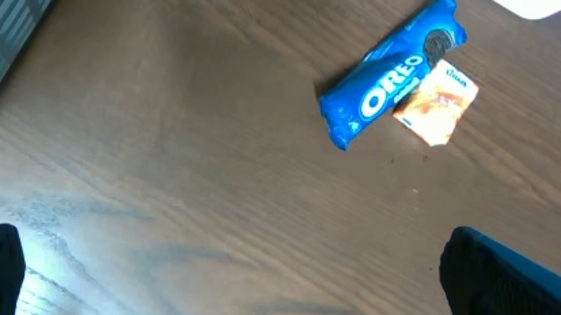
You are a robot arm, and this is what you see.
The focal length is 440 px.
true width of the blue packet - 5.5 centimeters
